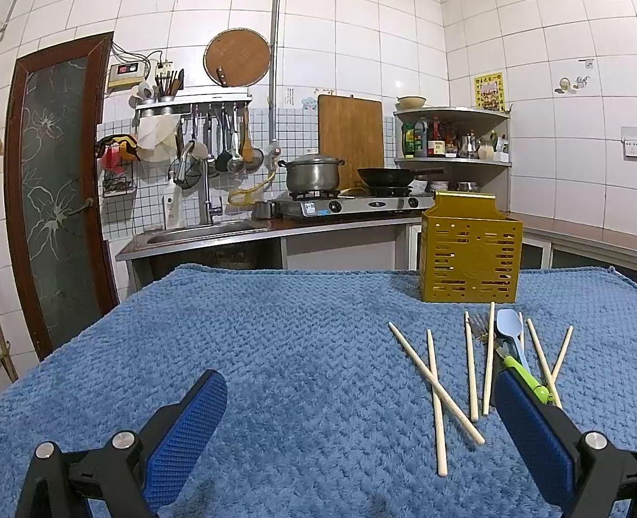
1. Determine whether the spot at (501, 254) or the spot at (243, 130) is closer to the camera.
spot at (501, 254)
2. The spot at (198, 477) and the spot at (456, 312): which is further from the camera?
spot at (456, 312)
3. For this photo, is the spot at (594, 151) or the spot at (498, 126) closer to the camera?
spot at (594, 151)
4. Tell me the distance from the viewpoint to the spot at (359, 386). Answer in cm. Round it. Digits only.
28
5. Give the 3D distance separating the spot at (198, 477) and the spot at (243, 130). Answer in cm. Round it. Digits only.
160
